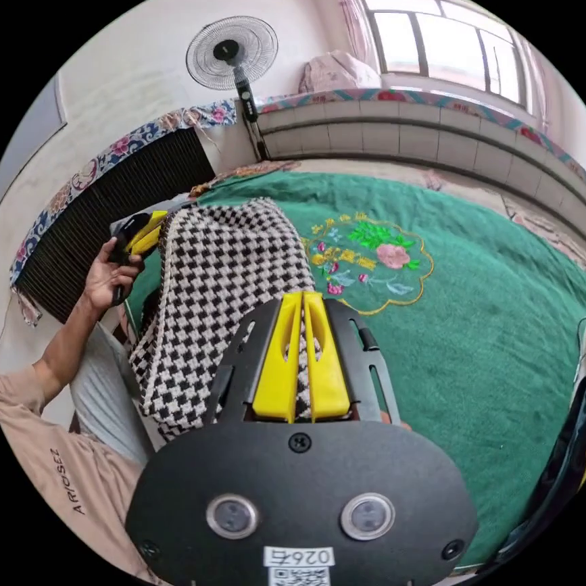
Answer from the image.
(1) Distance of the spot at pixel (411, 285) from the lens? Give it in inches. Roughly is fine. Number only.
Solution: 12
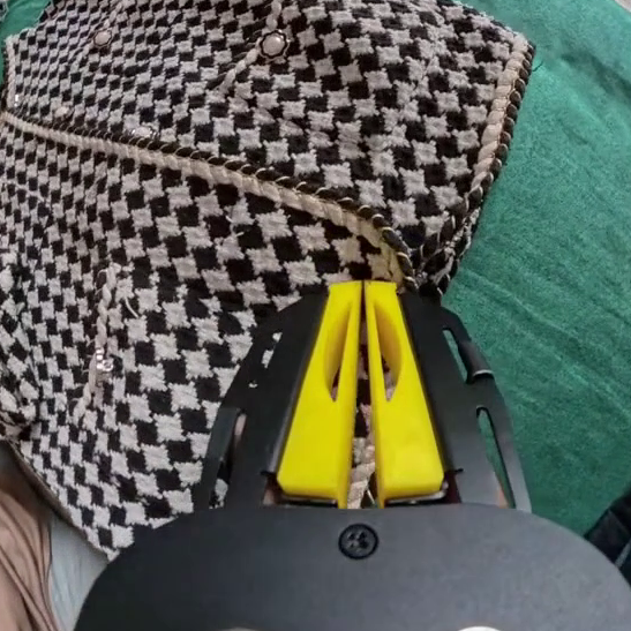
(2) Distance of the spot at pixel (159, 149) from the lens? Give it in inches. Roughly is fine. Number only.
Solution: 9
